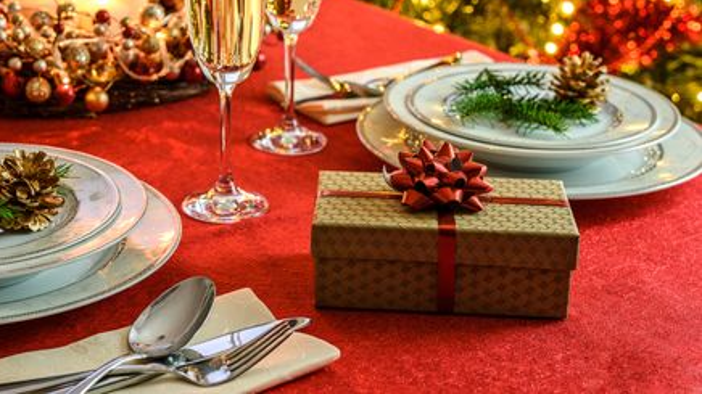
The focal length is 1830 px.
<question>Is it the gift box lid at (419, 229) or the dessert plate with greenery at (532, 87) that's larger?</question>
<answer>dessert plate with greenery</answer>
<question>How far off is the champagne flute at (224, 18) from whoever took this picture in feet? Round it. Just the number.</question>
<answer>4</answer>
